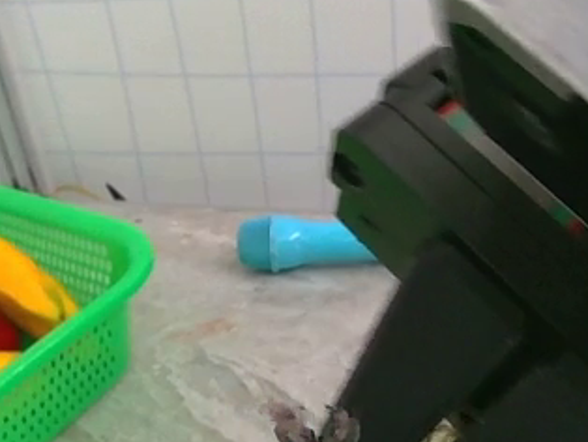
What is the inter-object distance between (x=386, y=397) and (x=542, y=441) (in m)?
0.023

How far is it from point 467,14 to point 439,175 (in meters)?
0.051

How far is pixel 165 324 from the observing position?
1.944 ft

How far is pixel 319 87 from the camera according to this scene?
2.405 feet

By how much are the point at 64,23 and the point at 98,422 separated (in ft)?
1.460

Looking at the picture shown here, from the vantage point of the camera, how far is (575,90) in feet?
0.200

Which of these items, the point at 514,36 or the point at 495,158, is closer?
the point at 514,36

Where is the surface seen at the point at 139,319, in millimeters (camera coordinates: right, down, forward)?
(-126, 80, 604)

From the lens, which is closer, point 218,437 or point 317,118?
point 218,437

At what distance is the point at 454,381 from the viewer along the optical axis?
10.8cm

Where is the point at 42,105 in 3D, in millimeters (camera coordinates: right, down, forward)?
(-283, -130, 831)

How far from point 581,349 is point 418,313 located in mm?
24

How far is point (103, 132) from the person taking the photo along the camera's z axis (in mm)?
829

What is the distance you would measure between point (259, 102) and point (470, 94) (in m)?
0.683

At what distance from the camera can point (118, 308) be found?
0.499 metres

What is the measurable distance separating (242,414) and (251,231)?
0.172 meters

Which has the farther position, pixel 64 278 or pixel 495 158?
pixel 64 278

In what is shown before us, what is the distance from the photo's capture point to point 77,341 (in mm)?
471

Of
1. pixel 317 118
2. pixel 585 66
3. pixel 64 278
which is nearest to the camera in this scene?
pixel 585 66

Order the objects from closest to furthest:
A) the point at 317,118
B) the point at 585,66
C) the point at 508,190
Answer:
the point at 585,66 → the point at 508,190 → the point at 317,118

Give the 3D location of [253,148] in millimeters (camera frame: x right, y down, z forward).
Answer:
(-42, -77, 789)

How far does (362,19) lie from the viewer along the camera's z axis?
0.686 meters

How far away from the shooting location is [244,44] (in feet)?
2.396
